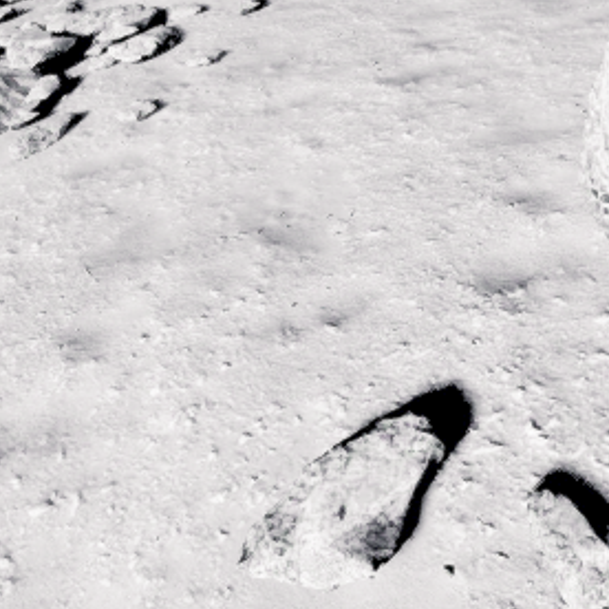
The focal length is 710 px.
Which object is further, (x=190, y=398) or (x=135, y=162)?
(x=135, y=162)

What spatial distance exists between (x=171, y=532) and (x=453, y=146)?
462 centimetres

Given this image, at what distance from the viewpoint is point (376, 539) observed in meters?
4.17

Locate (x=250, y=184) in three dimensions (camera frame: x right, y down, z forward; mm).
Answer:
(-552, -1361, 7872)

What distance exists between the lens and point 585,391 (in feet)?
15.1

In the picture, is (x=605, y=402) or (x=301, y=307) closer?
(x=605, y=402)

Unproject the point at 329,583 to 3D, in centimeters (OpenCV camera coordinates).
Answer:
(17, 150, 408)

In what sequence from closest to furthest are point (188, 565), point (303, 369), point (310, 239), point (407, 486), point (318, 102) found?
1. point (407, 486)
2. point (188, 565)
3. point (303, 369)
4. point (310, 239)
5. point (318, 102)

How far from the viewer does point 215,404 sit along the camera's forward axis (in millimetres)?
5591

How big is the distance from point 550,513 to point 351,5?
390 inches

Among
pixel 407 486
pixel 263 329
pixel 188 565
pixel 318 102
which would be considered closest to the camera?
pixel 407 486

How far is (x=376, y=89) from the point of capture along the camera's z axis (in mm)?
8818

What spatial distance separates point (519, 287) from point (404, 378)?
121cm

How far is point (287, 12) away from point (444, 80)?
187 inches

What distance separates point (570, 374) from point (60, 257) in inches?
212

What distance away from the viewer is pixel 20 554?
5174mm

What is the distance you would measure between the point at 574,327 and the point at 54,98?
941 cm

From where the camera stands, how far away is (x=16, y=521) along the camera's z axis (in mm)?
5390

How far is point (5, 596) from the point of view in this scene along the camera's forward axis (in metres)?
4.98

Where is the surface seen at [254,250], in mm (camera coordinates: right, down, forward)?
(-432, -551, 6900)

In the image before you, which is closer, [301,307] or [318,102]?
[301,307]

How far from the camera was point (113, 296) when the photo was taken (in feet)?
23.0

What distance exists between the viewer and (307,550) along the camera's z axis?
414 centimetres
